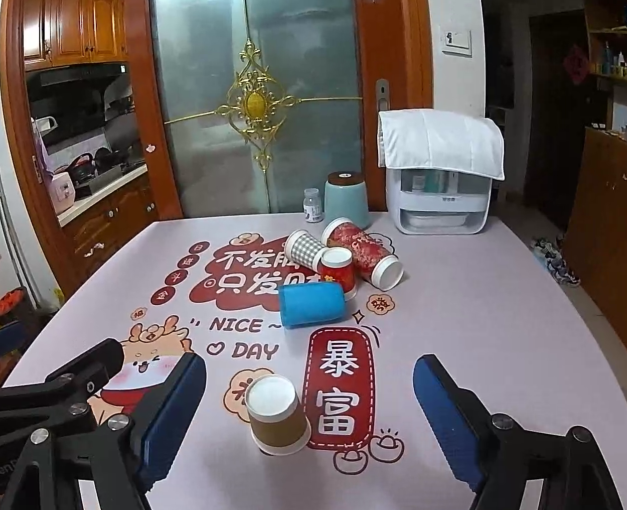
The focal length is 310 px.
(1) How much distance lies between point (x=115, y=186) and point (x=311, y=276), point to point? (Unit: centimeters) Digits only.
Solution: 170
(2) So how far away from us is point (x=237, y=301) in this picture? (Unit: centimeters) Digits only.
Solution: 57
(3) Could you estimate how far point (x=153, y=110) is from the camera? (Unit: centimeters) Digits only.
Solution: 80
